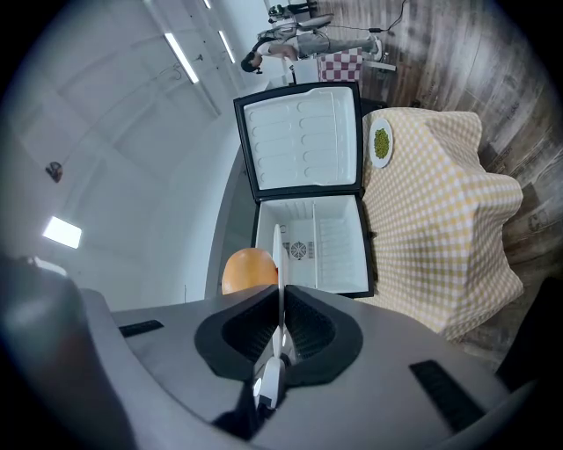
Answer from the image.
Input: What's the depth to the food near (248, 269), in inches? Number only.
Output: 5.0
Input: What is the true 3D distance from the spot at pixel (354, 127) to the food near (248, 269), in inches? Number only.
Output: 20.6
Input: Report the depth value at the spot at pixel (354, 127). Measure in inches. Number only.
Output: 14.4
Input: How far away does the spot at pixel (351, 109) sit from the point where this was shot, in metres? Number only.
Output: 0.334
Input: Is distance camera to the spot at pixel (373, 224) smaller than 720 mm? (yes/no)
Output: yes
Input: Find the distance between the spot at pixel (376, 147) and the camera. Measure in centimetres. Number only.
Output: 35.3
